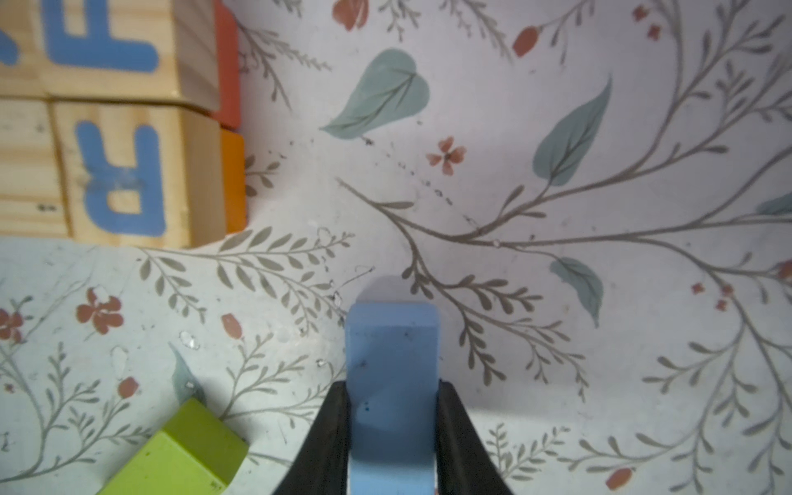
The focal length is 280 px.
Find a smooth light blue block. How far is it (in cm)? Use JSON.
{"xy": [392, 331], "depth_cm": 8.2}
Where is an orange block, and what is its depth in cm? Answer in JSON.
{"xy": [232, 141], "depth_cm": 8.1}
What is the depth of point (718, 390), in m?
0.101
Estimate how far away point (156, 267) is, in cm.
9.7
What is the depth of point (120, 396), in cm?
10.6
